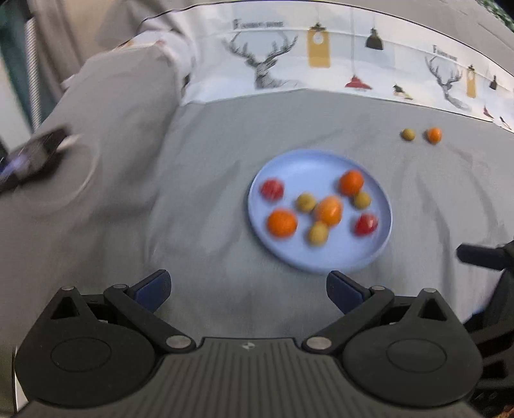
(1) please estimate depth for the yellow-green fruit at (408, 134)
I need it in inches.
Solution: About 15.9in.
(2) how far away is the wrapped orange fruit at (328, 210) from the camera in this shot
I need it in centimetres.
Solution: Roughly 29.0cm from the viewpoint.
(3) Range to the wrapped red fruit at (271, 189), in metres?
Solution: The wrapped red fruit at (271, 189) sits about 0.320m away.
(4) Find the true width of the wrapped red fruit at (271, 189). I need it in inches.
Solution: It's about 1.3in across.
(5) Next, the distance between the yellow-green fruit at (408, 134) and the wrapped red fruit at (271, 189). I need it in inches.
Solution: roughly 13.6in
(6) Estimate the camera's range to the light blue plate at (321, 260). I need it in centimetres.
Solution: Roughly 28.3cm from the viewpoint.
